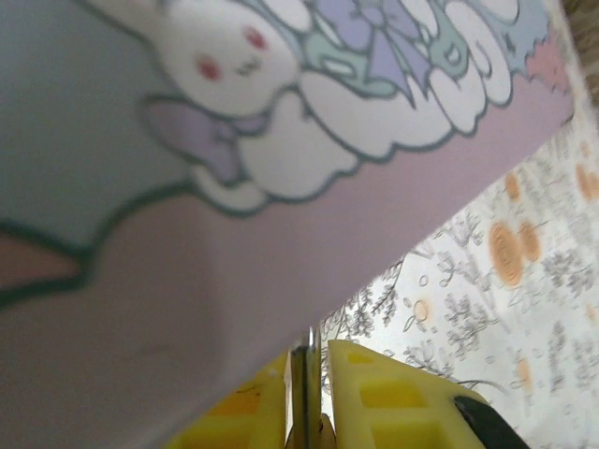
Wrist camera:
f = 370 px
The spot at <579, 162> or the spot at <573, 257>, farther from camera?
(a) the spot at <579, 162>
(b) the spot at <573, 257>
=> a
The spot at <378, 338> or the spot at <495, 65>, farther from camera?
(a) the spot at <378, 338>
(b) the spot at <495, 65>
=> a
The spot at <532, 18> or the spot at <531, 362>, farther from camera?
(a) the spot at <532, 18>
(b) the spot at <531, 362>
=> b
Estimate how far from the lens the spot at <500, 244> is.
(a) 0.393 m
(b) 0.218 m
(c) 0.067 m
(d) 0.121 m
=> b
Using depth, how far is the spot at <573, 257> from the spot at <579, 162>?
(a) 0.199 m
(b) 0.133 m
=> b
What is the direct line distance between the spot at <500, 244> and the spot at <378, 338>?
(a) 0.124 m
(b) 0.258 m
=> a
